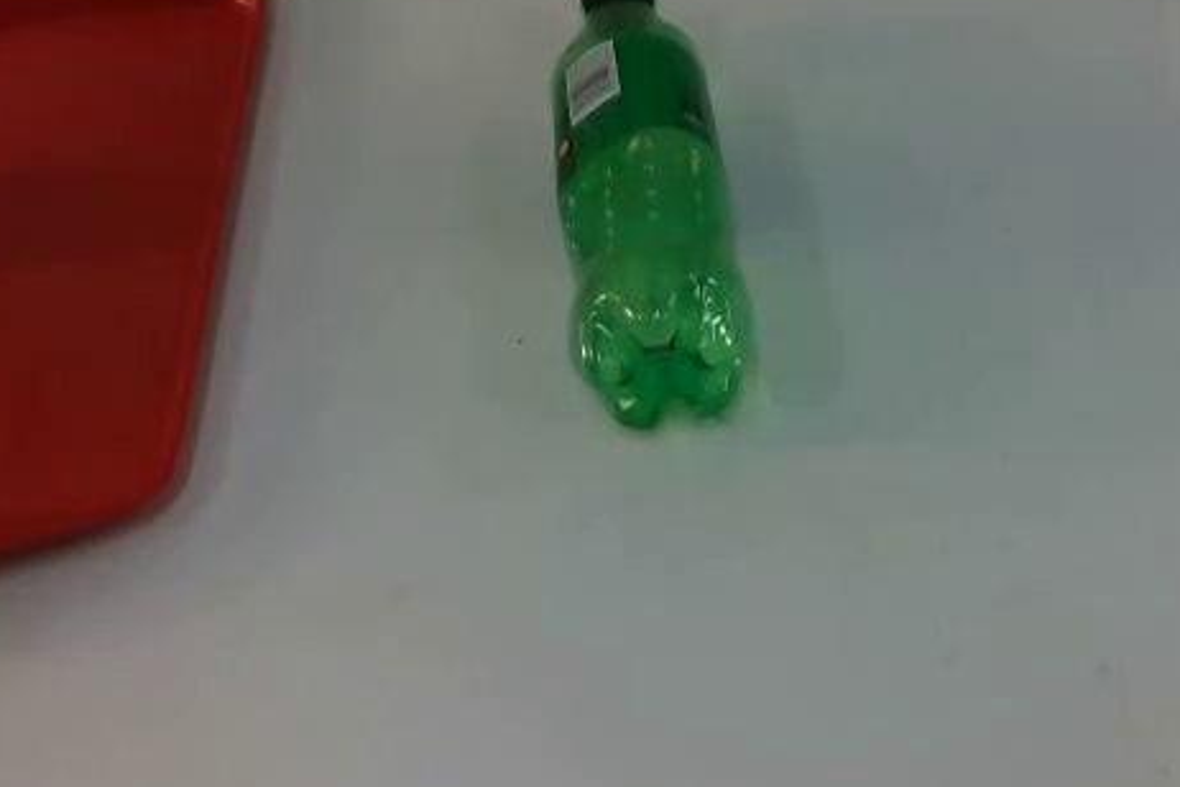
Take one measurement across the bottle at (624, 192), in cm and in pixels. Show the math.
Physical span ≈ 6.0 cm
Endpoints: (560, 200), (723, 181)
Span in pixels = √((723 − 560)² + (200 − 181)²) = 164 px
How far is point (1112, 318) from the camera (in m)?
0.553
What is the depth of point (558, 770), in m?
0.452
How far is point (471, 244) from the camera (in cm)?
61.4
